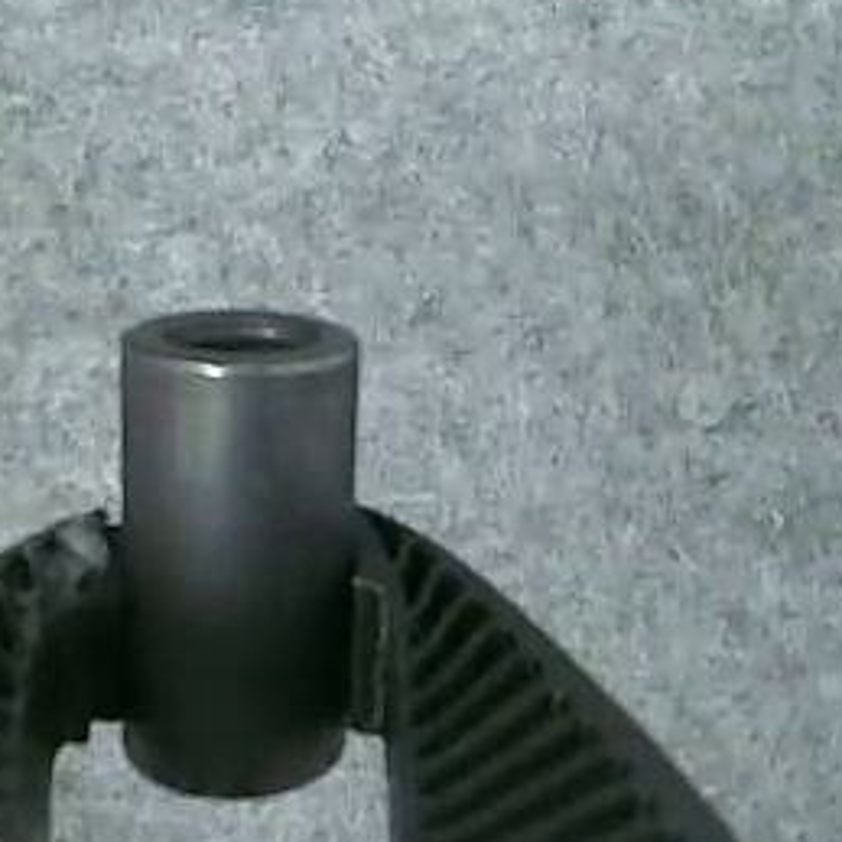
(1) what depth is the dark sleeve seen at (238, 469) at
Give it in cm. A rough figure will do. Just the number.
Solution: 12
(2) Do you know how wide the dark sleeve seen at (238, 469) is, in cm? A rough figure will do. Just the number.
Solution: 2
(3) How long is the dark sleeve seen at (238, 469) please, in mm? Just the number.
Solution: 42
